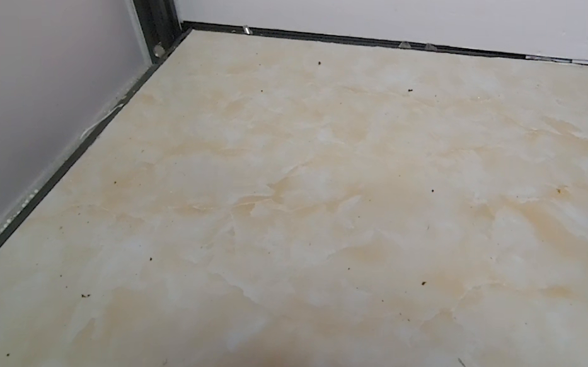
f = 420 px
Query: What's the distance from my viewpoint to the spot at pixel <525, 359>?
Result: 19.1 cm.
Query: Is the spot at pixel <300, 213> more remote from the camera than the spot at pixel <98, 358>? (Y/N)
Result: Y.
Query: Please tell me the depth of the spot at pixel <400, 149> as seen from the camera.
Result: 29.7 cm.
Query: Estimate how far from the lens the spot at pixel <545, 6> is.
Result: 37.6 cm.
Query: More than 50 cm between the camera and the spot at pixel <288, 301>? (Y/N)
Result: N.
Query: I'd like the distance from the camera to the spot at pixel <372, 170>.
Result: 28.4 cm.
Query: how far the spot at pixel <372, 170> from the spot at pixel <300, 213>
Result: 5.9 cm.
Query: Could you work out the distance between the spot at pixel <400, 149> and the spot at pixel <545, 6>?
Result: 22.3 cm.
